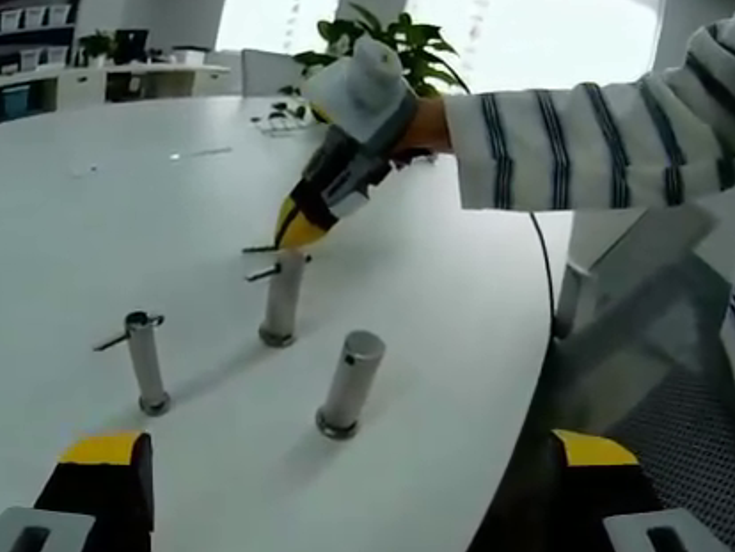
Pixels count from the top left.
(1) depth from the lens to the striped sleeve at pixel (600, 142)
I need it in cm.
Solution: Around 26.5 cm.
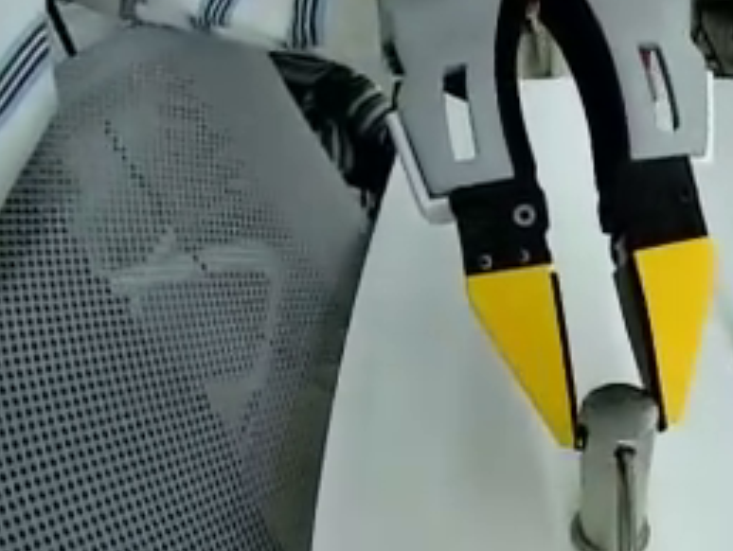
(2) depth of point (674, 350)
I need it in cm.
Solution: Around 13.2 cm.
